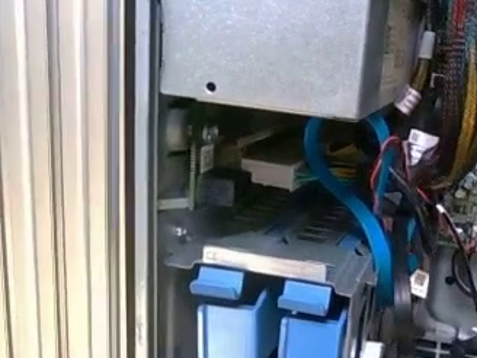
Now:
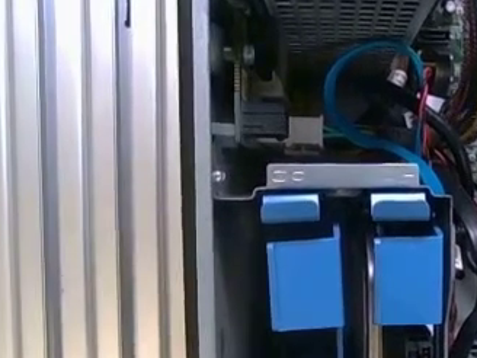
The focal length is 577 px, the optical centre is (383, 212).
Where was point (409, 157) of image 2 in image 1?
[362, 218]
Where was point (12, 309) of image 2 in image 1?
[81, 236]
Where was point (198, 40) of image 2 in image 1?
[139, 153]
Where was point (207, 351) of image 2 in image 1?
out of view
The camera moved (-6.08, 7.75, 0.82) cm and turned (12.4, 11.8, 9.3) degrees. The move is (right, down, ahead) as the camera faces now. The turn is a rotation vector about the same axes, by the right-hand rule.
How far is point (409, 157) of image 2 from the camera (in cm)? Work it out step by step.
In image 1: (362, 218)
Lens distortion: small
With the camera's turn undone = (362, 218) rotated by (-12.4, -11.8, -9.3) degrees = (250, 361)
Disparity in y = 361 − 157 = 204 px
Pixels from centre = 361 − 212 = 149 px
Depth = (focal length × move down − pixels from centre × move ahead) ÷ disparity = (577 × 7.75 − 149 × 0.82) ÷ 204 = (4471.75 − 122.18) ÷ 204 = 4349.57 ÷ 204 = 21.3 cm
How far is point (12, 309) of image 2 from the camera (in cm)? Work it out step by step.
In image 1: (81, 236)
Lens distortion: too large to triangulate
Depth by eye ≈ 30.8 cm
